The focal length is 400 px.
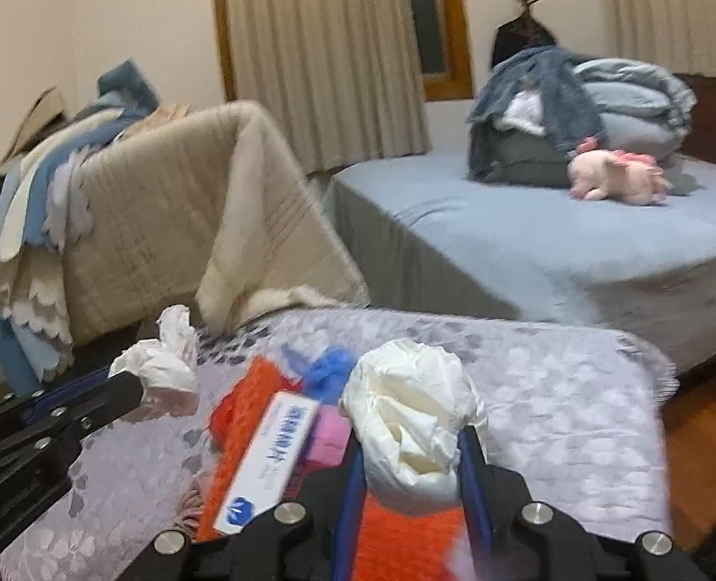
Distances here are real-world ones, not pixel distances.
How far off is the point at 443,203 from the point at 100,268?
887 millimetres

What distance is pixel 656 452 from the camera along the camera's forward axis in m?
0.223

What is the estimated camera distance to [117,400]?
0.496 feet

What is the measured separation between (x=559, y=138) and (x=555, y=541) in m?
1.343

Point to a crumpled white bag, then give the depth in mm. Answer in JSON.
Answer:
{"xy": [415, 410], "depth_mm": 114}

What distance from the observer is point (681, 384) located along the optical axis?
85.1 cm

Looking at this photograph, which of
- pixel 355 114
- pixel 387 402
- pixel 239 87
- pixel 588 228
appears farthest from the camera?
pixel 355 114

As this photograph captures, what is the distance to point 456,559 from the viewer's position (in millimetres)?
198

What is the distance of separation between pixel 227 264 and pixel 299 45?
7.246 feet

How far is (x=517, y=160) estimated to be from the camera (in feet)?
4.327

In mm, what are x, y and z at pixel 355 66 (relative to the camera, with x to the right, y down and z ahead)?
(-63, -1413, 2237)

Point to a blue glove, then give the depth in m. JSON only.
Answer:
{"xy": [326, 370], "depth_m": 0.316}

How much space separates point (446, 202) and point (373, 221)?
0.350 metres

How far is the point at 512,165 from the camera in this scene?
1.346 metres

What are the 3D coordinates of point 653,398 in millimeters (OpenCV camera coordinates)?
(262, 91, 275)

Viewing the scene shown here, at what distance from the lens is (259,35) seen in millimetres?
2028

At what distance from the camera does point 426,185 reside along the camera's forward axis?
1386 mm

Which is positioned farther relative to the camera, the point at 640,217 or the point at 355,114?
the point at 355,114

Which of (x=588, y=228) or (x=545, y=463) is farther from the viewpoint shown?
(x=588, y=228)
